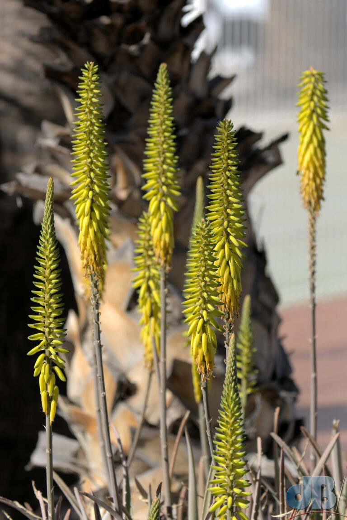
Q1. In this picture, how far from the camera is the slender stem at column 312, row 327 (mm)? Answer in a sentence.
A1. From the viewpoint of this photo, the slender stem at column 312, row 327 is 1560 mm away.

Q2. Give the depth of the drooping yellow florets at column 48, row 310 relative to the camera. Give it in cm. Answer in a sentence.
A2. The drooping yellow florets at column 48, row 310 lies at roughly 127.6 cm from the camera.

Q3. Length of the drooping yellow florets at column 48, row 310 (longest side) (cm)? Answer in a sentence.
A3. In real life, the drooping yellow florets at column 48, row 310 is about 31.0 cm long.

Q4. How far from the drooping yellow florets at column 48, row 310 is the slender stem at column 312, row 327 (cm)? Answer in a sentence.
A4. As the crow flies, the slender stem at column 312, row 327 to the drooping yellow florets at column 48, row 310 is 47.5 cm.

